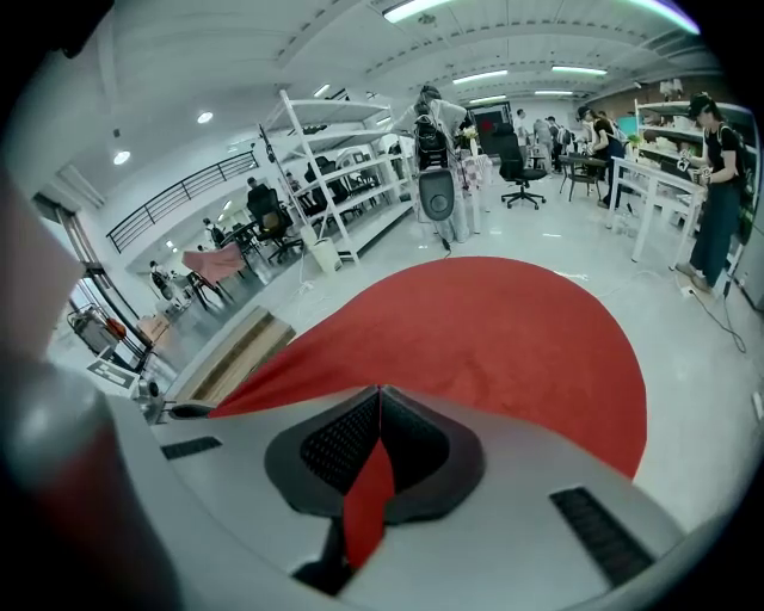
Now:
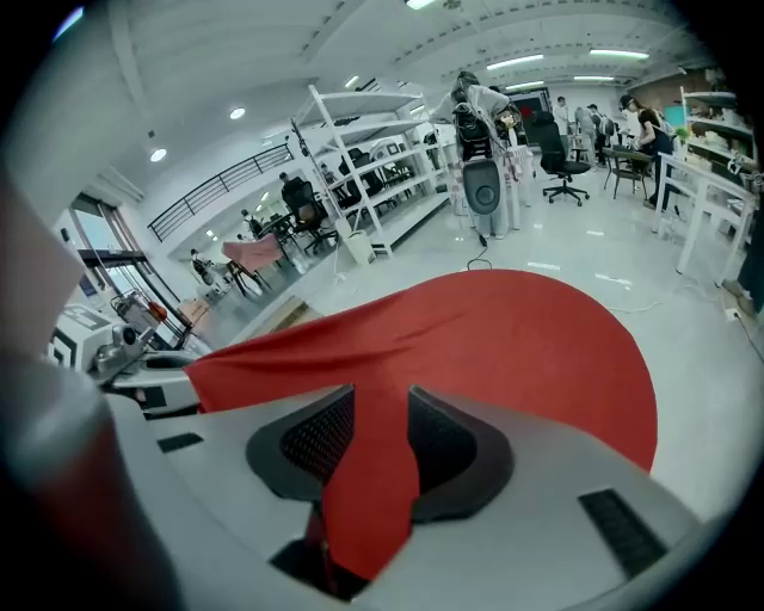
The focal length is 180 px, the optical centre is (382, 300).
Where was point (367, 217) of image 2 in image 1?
[332, 225]
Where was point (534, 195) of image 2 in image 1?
[493, 201]
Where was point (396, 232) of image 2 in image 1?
[362, 239]
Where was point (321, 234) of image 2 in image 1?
[286, 243]
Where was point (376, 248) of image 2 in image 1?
[343, 256]
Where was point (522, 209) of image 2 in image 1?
[482, 214]
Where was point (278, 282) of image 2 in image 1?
[241, 293]
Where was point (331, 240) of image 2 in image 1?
[296, 248]
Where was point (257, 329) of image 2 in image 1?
[221, 344]
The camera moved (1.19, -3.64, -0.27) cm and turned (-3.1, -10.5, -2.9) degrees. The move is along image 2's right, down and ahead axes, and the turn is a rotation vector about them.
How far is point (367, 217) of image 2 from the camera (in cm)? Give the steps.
In image 1: (332, 225)
Lens distortion: small
With the camera's turn undone = (332, 225) rotated by (3.1, 10.5, 2.9) degrees = (369, 214)
Disparity in y = 214 - 217 = -3 px, too small to triangulate
Depth by eye ≈ 281.9 cm
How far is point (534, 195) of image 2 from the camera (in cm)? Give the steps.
In image 1: (493, 201)
Lens distortion: too large to triangulate
Depth by eye ≈ 186.9 cm
